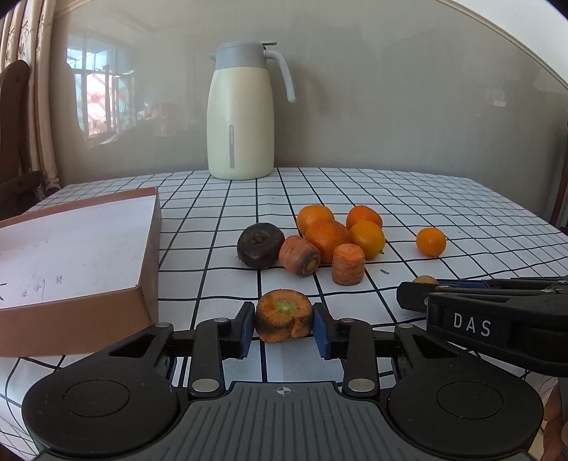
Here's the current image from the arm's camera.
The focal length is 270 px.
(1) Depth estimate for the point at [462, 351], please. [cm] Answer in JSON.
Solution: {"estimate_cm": 6.8}
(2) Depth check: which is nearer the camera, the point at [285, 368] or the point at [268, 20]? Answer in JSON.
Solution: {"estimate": "point at [285, 368]"}
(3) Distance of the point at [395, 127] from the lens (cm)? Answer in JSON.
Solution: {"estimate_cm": 57.9}
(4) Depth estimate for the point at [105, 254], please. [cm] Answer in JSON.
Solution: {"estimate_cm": 23.6}
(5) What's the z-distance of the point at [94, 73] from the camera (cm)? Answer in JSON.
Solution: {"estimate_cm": 43.2}
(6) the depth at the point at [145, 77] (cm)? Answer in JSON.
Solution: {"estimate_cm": 46.9}
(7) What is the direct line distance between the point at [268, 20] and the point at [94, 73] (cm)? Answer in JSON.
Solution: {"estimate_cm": 44.7}
